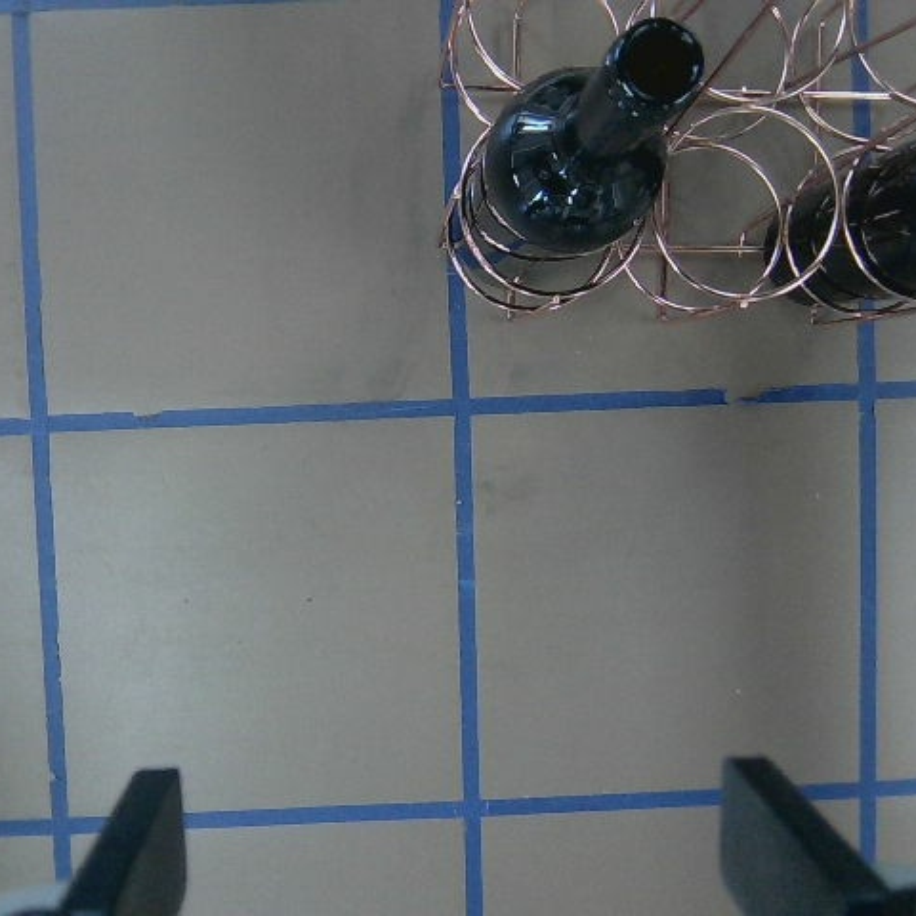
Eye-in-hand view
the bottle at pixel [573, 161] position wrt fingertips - 58 millimetres to the right, 151 millimetres up, 174 millimetres forward
